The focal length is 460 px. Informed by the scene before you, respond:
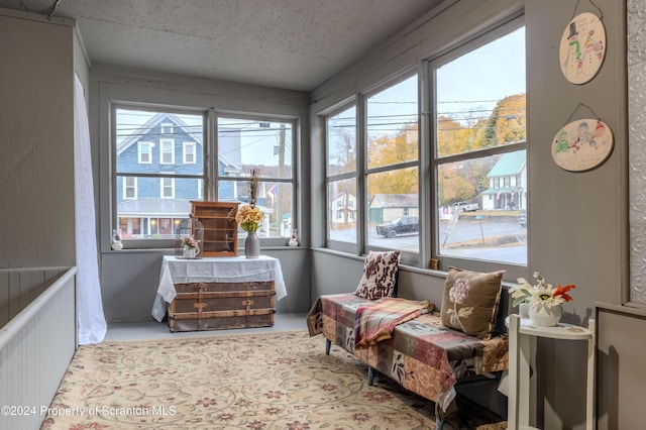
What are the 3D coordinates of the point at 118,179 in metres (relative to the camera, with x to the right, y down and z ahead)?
(-2.34, -0.41, 5.27)

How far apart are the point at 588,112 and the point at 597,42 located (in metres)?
0.34

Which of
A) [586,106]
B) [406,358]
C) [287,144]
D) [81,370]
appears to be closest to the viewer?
[586,106]

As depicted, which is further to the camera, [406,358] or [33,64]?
[33,64]

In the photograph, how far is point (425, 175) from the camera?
375 centimetres

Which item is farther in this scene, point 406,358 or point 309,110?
point 309,110

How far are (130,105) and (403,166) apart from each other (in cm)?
328

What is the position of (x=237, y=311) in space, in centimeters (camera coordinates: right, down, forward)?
(-92, 104, 496)

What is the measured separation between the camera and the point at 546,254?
2594 mm

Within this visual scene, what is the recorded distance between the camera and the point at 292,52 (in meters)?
4.62

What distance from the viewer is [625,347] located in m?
2.11

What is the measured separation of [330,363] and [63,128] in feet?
9.80

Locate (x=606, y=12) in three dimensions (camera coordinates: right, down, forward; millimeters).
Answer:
(1377, -985, 2240)

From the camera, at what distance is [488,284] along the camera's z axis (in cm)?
275

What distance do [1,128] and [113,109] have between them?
163 cm

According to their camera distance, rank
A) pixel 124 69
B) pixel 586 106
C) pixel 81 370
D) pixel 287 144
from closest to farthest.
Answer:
pixel 586 106, pixel 81 370, pixel 124 69, pixel 287 144

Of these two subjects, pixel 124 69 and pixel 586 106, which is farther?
pixel 124 69

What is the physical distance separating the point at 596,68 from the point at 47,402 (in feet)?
11.7

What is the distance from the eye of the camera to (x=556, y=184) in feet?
8.29

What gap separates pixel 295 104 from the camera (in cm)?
600

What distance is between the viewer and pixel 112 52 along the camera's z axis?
4699 millimetres

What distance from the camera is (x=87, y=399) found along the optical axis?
3043 mm

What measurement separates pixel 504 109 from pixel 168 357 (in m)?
3.30
